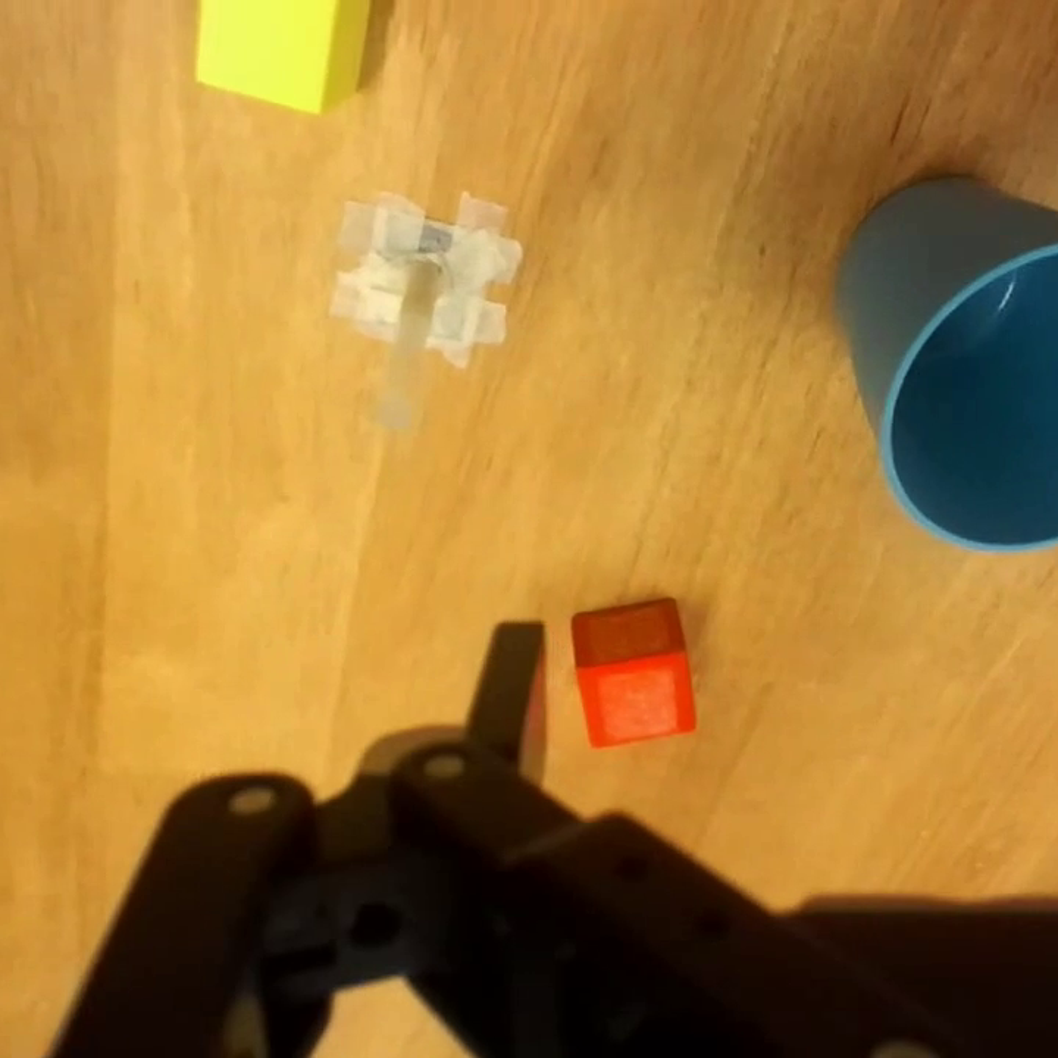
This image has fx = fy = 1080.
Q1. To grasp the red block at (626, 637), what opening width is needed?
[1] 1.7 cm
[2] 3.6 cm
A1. [2]

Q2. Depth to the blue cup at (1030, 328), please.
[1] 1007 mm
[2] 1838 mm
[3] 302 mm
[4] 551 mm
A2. [3]

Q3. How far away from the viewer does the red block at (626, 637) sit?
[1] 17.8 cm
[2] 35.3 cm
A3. [2]

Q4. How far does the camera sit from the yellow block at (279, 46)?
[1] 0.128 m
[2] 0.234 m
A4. [2]

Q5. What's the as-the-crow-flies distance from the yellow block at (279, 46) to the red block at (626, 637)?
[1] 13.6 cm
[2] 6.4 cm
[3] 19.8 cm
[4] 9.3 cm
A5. [3]

